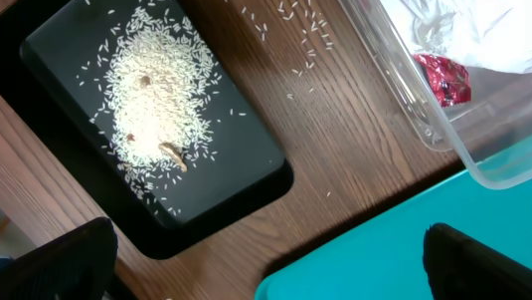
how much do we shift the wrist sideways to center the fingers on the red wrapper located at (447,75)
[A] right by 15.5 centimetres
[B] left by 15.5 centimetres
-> A
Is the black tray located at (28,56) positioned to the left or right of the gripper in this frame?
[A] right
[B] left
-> B
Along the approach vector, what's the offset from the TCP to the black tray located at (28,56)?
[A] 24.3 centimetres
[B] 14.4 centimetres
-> A
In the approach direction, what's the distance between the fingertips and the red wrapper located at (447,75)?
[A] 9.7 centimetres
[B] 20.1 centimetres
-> B
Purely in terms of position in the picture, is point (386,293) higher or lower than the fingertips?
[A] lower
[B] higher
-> A
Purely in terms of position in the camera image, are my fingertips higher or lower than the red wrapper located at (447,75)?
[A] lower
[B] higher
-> A
